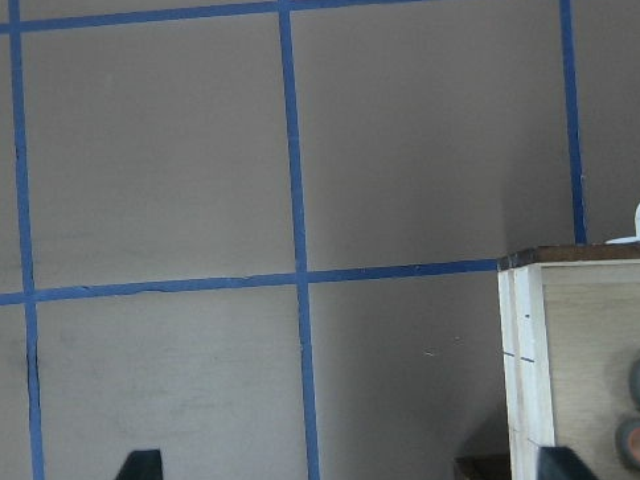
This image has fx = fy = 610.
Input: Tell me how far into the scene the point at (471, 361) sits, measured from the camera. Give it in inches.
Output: I'd say 20.9 in.
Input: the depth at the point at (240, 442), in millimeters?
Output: The point at (240, 442) sits about 530 mm away.
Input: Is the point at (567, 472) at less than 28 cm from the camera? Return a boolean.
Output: true
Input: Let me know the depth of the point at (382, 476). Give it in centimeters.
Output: About 52.9 cm.
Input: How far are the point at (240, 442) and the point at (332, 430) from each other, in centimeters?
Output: Roughly 8.1 cm.
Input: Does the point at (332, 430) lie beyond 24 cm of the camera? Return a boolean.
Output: true
